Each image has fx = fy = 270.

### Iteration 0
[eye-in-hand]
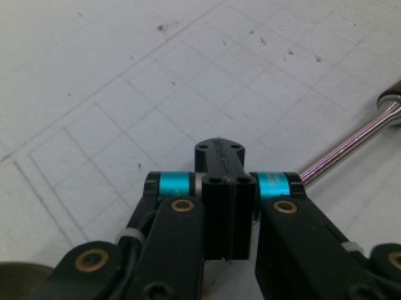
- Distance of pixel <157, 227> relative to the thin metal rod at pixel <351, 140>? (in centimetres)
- About 10 cm.
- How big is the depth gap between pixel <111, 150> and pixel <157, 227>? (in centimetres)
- That's about 6 cm.
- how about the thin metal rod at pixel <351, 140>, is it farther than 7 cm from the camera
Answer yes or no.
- Yes

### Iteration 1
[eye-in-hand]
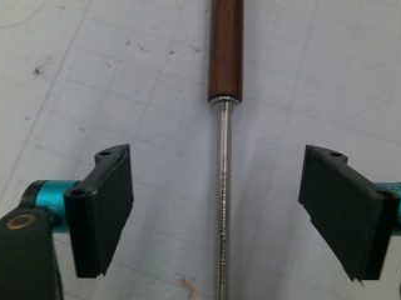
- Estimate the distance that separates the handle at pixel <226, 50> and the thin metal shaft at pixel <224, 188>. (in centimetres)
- Somewhere around 7 cm.
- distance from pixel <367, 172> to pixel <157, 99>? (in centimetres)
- approx 11 cm
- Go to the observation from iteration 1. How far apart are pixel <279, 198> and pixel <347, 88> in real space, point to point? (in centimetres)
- It comes to 7 cm.
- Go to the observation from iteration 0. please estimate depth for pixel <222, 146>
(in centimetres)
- Somewhere near 9 cm.
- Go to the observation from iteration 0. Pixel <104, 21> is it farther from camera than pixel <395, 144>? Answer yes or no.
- Yes
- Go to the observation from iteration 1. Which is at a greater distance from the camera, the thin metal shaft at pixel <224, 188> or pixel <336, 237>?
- That would be the thin metal shaft at pixel <224, 188>.
